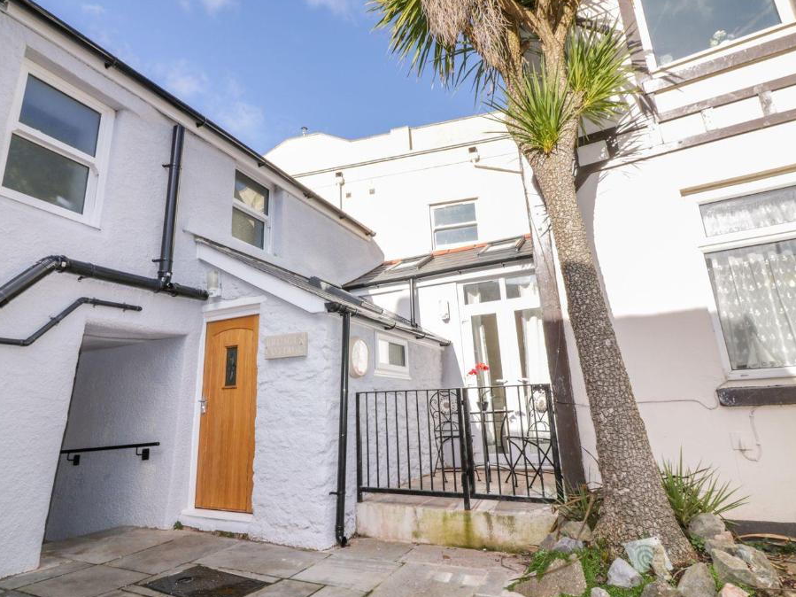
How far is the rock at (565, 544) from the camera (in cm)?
324.4
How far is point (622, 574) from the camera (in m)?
2.791
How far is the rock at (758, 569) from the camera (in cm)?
271.7
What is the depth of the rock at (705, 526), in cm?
310.7
